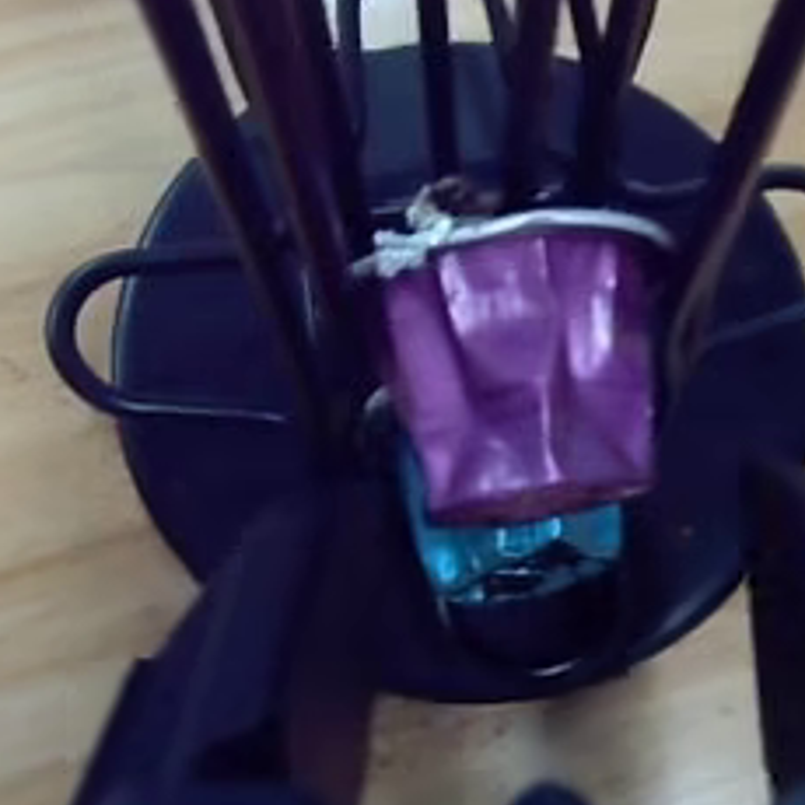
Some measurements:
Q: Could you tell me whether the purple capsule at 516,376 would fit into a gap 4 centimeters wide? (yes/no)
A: Yes
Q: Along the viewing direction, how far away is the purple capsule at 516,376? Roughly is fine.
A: Depth: 10 centimeters.
